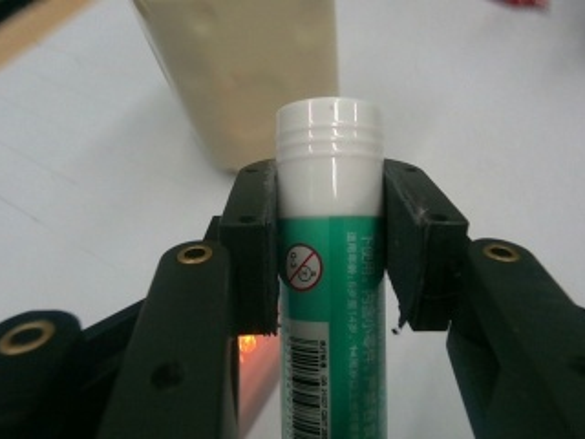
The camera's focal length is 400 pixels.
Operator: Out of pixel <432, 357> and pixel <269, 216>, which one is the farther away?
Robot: Pixel <432, 357>.
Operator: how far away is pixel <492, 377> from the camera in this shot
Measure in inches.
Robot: 2.4 inches.
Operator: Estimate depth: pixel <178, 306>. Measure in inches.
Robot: 2.3 inches.
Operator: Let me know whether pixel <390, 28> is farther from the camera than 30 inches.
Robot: No.
